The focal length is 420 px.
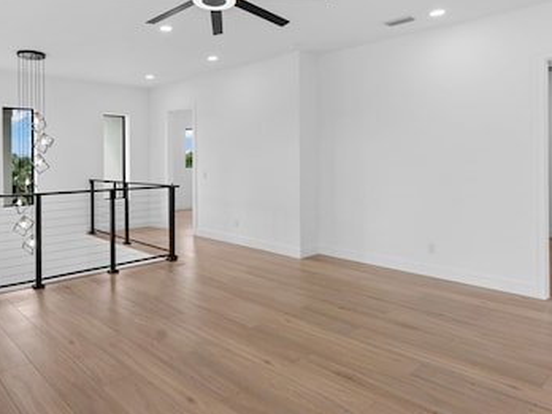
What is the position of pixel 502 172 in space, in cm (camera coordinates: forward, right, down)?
(477, 222, -40)

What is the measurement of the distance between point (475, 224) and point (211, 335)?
3.15 meters

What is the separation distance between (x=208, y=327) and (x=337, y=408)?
1.28 m

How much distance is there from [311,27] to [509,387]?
3.62 meters

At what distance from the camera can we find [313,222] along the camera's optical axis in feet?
20.0

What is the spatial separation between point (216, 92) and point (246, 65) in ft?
2.56

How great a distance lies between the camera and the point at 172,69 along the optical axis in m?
6.45

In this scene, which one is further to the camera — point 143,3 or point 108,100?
point 108,100

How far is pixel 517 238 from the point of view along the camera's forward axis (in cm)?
475

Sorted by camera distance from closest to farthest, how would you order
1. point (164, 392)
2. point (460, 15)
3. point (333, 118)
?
point (164, 392)
point (460, 15)
point (333, 118)

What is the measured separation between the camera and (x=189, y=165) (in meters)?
10.5

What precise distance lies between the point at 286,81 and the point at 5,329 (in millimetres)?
4467

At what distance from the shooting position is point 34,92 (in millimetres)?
6403

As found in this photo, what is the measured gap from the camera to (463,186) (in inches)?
198

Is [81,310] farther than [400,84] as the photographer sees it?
No

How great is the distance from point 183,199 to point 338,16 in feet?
22.9

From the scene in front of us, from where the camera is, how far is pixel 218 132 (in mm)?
6884

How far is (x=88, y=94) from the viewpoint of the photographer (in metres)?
7.23

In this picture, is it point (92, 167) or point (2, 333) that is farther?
point (92, 167)

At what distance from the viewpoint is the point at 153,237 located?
24.0 feet

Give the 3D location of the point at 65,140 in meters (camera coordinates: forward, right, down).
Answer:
(6.95, -3.79, -1.19)

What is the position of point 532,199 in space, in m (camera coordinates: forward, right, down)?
(4.62, 2.40, -0.12)

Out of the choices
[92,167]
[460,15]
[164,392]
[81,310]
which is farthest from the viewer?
[92,167]
